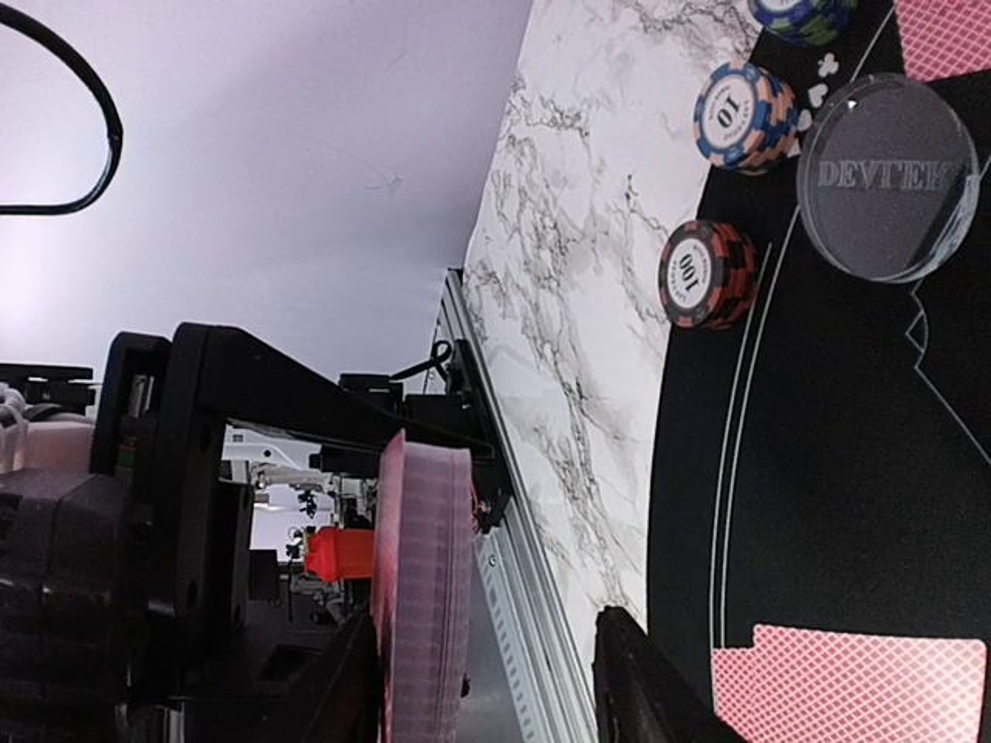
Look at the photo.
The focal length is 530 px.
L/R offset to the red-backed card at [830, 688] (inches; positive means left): -4.2
